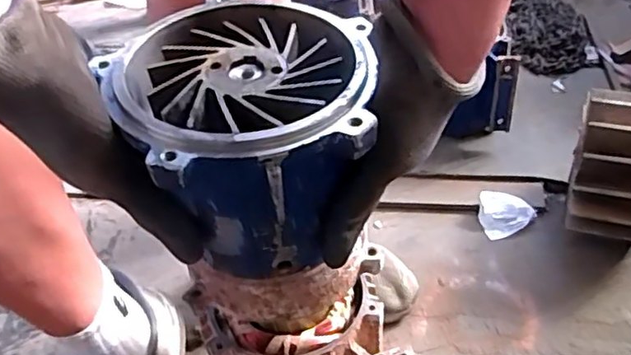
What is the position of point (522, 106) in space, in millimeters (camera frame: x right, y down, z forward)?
(399, -133, 1122)

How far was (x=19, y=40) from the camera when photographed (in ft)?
1.10

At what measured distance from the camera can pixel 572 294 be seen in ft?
2.72

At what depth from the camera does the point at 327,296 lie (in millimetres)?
430

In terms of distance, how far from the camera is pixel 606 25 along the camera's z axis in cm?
148.7

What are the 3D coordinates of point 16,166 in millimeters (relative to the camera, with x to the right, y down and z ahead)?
(-223, -4, 495)

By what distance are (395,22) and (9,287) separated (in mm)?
398

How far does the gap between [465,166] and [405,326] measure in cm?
33.7

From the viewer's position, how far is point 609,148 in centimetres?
79.0

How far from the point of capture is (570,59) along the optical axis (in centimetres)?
126.5

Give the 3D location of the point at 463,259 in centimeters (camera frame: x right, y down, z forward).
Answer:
(23.1, 12.8, 89.1)

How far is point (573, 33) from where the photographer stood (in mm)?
1293

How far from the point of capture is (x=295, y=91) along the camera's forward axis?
35.9 cm

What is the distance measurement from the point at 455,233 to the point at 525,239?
0.11 m

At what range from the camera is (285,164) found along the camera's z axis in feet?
1.10

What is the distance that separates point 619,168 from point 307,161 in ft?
2.00

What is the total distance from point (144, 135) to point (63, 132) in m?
0.04

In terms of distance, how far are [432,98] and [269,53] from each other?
0.11 m
